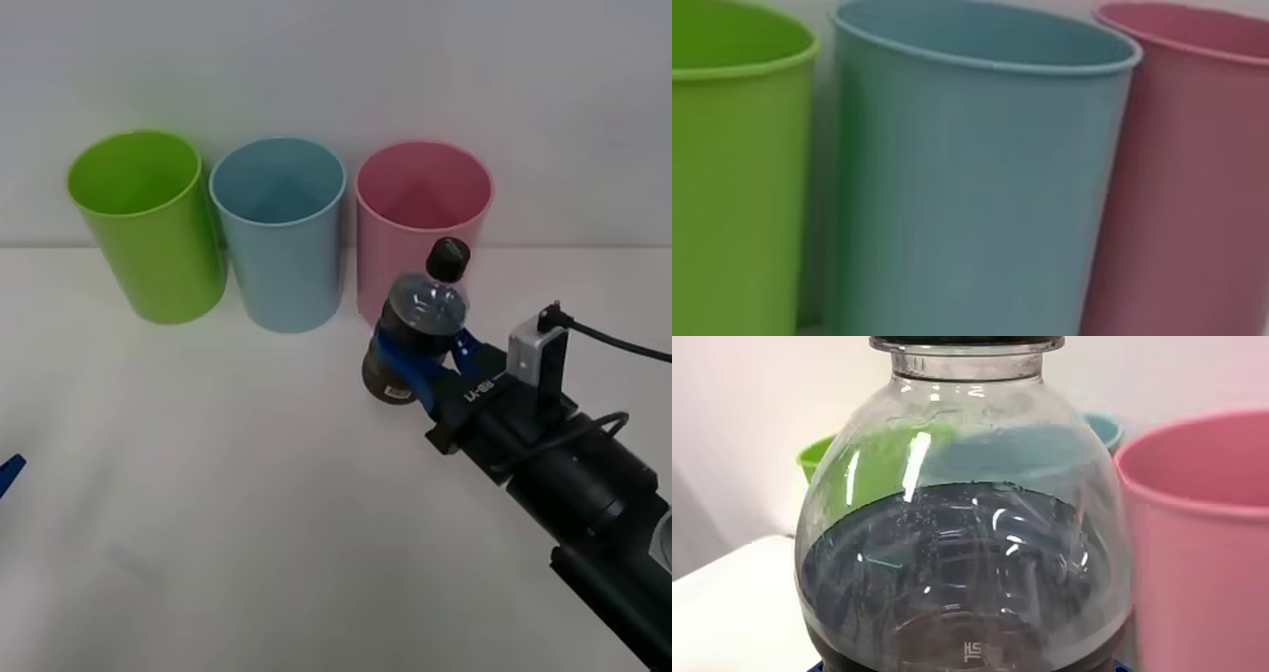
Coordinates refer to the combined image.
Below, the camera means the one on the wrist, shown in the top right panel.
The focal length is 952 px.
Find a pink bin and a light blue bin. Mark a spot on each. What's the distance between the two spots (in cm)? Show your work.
Pink bin: pixel (1209, 194), depth: about 56.3 cm
Light blue bin: pixel (962, 219), depth: about 45.3 cm
Gap across the image: about 14.0 cm
Depth gap = 56.3 - 45.3 = 11.0 cm
Total distance = sqrt(gap across the image^2 + depth gap^2) = sqrt(14.0^2 + 11.0^2) = 17.8 cm
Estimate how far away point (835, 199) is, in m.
0.485
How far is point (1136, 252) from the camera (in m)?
0.585
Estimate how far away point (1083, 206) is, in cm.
48.8
